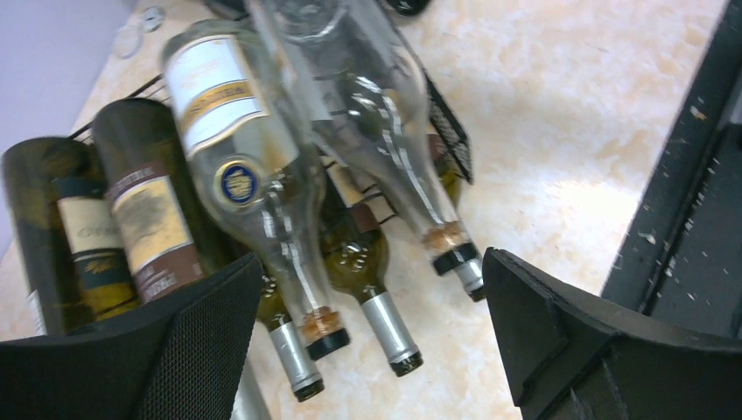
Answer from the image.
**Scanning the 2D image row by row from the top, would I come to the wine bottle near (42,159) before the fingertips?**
Yes.

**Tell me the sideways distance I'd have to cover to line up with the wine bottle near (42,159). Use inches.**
The lateral offset of the wine bottle near (42,159) from the gripper fingertips is 11.0 inches left.

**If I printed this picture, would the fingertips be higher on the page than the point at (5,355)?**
Yes.

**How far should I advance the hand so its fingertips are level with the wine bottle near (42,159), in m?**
For the fingertips to be even with the wine bottle near (42,159), the arm must advance 0.151 meters.

